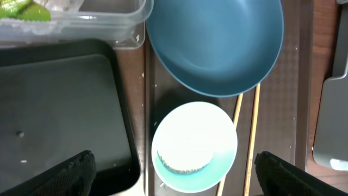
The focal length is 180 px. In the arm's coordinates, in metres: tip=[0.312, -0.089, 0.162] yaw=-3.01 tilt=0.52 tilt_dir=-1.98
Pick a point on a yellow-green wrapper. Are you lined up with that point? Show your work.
Yellow-green wrapper: at (27, 11)
Spot straight below the gripper: (141, 119)
Error right in the picture ≈ -0.093 m
Error up in the picture ≈ 0.093 m
Picture right, in the arm's axes = (cos(yaw), sin(yaw)) = (cos(-3.01), sin(-3.01)) = (-0.991, -0.131)
Picture up, in the arm's axes = (-sin(yaw), cos(yaw)) = (0.131, -0.991)
Move = error right × picture right + error up × picture up = -0.093 × (-0.991, -0.131) + 0.093 × (0.131, -0.991) = (0.104, -0.080) m
New position = tip + move = (0.312, -0.089) + (0.104, -0.080) = (0.416, -0.169) m
Distance to move = √(0.104² + (-0.080)²) = 0.131 m
Lined up (within 0.02 m)? 0.131 ≥ 0.02, so no
